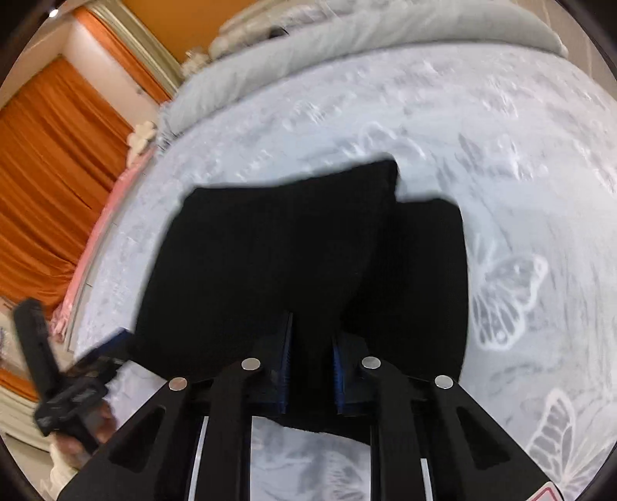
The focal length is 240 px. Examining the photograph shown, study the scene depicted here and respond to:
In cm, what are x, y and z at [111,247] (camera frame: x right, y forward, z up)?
(-68.9, 61.3, 4.1)

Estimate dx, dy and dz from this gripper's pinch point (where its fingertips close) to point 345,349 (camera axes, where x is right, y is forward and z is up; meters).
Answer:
(0.012, -0.044, 0.002)

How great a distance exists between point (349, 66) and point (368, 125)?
37.0 cm

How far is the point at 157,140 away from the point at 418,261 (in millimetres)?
1298

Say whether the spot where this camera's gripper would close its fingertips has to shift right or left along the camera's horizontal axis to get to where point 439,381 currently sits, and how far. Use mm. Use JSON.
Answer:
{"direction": "right", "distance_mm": 41}

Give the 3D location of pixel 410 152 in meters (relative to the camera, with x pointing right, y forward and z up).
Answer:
(0.106, 0.220, 0.113)

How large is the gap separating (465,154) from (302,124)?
0.887 feet

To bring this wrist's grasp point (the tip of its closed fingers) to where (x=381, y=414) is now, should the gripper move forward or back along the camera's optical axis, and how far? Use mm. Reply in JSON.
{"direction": "back", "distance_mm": 77}

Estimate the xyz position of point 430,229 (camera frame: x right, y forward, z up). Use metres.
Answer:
(0.088, 0.160, 0.022)

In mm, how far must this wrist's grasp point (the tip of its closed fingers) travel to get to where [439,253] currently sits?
99

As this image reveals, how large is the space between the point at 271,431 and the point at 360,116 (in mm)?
387

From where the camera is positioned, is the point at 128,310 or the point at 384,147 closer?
the point at 384,147

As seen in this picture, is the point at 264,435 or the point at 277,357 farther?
the point at 264,435

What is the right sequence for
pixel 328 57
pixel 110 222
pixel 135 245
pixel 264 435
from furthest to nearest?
pixel 110 222 → pixel 328 57 → pixel 135 245 → pixel 264 435

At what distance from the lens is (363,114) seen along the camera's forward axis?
0.297 m

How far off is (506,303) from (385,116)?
10.80 inches

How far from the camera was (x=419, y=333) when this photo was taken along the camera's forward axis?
0.411 feet

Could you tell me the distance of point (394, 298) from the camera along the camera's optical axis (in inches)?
5.54

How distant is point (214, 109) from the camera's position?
78.8 centimetres

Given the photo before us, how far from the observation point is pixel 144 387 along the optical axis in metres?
0.229

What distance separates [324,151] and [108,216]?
177.8 centimetres

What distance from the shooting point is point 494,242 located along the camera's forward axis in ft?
0.462

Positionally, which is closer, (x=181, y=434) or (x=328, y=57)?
(x=181, y=434)

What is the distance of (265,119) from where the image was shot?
455mm

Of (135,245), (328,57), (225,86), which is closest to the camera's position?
(135,245)

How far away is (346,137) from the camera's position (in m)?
0.282

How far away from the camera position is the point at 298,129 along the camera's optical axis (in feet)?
1.163
